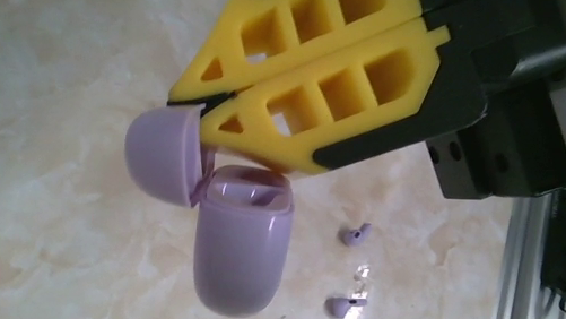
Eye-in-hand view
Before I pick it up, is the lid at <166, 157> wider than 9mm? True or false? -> True.
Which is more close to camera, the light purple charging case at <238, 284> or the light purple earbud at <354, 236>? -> The light purple charging case.
